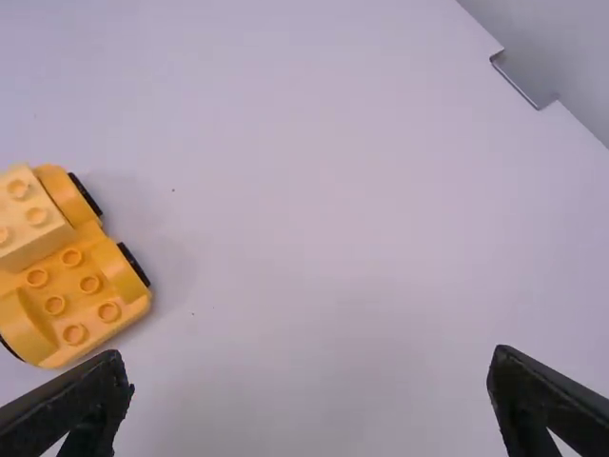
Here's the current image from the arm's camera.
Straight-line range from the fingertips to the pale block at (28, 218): 14.2 centimeters.
